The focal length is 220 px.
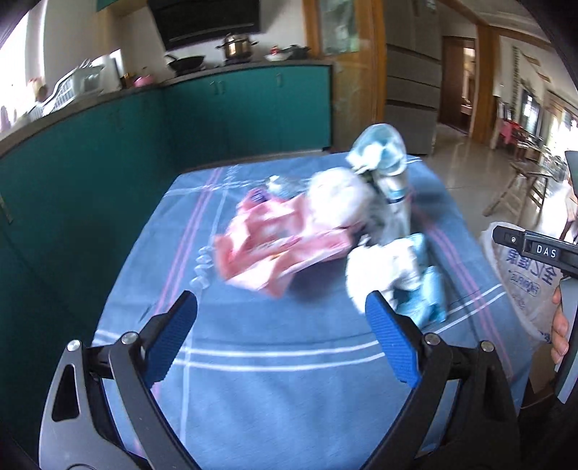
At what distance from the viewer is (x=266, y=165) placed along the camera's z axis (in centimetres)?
46.6

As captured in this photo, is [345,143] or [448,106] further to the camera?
[448,106]

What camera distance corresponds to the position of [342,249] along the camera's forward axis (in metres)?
0.219

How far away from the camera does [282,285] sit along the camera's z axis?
0.194 m

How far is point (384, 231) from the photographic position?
0.787 ft

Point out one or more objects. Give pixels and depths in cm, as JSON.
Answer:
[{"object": "pink wrapper", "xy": [275, 246], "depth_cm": 21.0}, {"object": "blue cloth", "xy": [275, 380], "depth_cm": 15.3}]

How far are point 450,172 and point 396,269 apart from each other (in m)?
2.014

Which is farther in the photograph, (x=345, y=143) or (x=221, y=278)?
(x=345, y=143)

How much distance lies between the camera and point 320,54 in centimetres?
144.5

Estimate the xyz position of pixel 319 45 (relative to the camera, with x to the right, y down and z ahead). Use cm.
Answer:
(34.2, -163.1, 140.8)

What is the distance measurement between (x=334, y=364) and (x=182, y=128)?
178.3 centimetres

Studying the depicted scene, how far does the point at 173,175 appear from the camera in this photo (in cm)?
149.7

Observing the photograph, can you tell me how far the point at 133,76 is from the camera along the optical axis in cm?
137.7

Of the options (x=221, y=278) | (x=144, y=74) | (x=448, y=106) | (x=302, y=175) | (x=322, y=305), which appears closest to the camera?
(x=322, y=305)

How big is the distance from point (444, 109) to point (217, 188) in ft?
16.895

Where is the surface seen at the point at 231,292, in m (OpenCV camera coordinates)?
(-0.052, 0.063, 0.225)

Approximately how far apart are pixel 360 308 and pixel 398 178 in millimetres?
150

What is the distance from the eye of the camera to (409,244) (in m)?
0.188
